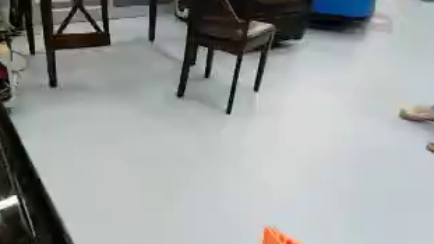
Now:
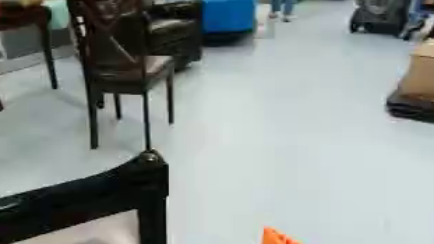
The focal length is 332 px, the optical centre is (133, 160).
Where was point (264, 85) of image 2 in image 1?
[362, 76]
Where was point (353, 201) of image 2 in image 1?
[421, 193]
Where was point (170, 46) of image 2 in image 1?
[274, 19]
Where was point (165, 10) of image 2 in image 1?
out of view
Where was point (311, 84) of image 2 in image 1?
[415, 85]
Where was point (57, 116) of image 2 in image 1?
[152, 63]
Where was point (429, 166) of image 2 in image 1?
out of view
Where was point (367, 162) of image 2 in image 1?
out of view
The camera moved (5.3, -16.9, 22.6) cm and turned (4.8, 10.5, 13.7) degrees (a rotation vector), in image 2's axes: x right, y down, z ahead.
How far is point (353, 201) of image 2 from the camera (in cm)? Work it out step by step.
Same point in image 1: (421, 193)
Lens distortion: small
Without the rotation = (421, 193) rotated by (-4.8, -10.5, -13.7) degrees = (332, 161)
Parallax in y = 161 - 201 = -40 px
Pixels from centre = 161 - 160 = 1 px
Depth = (focal length · move down - pixels from centre · move ahead) / parallax = (332 · (-16.9) - 1 · 22.6) / (-40) = (-5610.8 - 22.6) / (-40) = -5633.4 / (-40) = 140.8 cm
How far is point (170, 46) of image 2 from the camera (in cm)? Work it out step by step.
Same point in image 1: (274, 19)
Lens distortion: small
Without the rotation = (274, 19) rotated by (-4.8, -10.5, -13.7) degrees = (173, 37)
Parallax in y = 37 - 46 = -9 px, too small to triangulate
Depth by eye ≈ 282.7 cm
